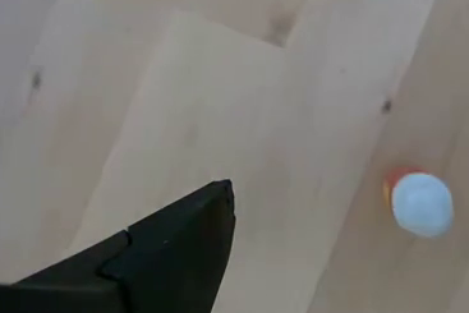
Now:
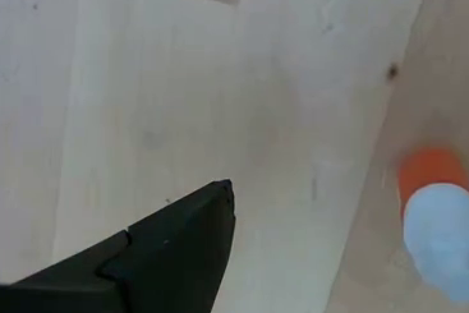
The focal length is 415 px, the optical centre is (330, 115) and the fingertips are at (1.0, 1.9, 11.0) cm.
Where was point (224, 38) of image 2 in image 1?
[268, 70]
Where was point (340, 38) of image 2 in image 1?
[352, 79]
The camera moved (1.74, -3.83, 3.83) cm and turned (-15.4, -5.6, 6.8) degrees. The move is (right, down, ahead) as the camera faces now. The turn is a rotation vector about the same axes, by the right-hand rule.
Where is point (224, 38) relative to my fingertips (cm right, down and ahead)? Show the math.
Match in image 1: (268, 70)
Lens distortion: small
With the camera's turn undone = (268, 70) rotated by (15.4, 5.6, -6.8) degrees = (294, -42)
Disparity in y = -42 − 38 = -80 px
Pixels from centre = -42 − 115 = -157 px
Depth = (focal length × move down − pixels from centre × move ahead) / disparity = (415 × (-3.83) − (-157) × 3.83) / (-80) = (-1589.45 − (-601.31)) / (-80) = -988.14 / (-80) = 12.4 cm
Right of the camera = (x − centre x) × depth / focal length = (224 − 330) × 12.4 / 415 = -3.2 cm
Down from the camera = (y − centre y) × depth / focal length = (38 − 115) × 12.4 / 415 = -2.3 cm
Offset = (right, down, depth) − fingertips = (-3.2, -2.3, 12.4) − (1.0, 1.9, 11.0) = (-4.2, -4.2, 1.4) cm
Between the fingers? no
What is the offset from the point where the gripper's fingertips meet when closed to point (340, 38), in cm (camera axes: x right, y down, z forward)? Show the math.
Match in image 1: (352, 79)
Lens distortion: small
With the camera's turn undone = (352, 79) rotated by (15.4, 5.6, -6.8) degrees = (384, -45)
Disparity in y = -45 − 38 = -83 px
Pixels from centre = -45 − 115 = -160 px
Depth = (focal length × move down − pixels from centre × move ahead) / disparity = (415 × (-3.83) − (-160) × 3.83) / (-83) = (-1589.45 − (-612.8)) / (-83) = -976.65 / (-83) = 11.8 cm
Right of the camera = (x − centre x) × depth / focal length = (340 − 330) × 11.8 / 415 = 0.3 cm
Down from the camera = (y − centre y) × depth / focal length = (38 − 115) × 11.8 / 415 = -2.2 cm
Offset = (right, down, depth) − fingertips = (0.3, -2.2, 11.8) − (1.0, 1.9, 11.0) = (-0.7, -4.1, 0.8) cm
Between the fingers? no
